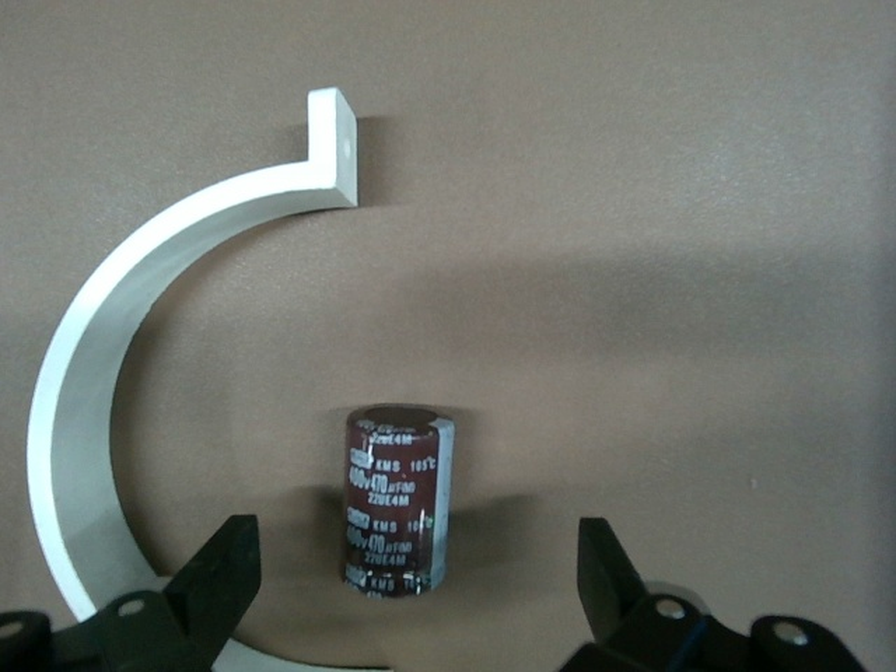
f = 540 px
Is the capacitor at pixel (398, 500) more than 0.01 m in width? Yep.
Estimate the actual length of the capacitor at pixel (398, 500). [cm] 5.1
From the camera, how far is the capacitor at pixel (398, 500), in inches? 5.6
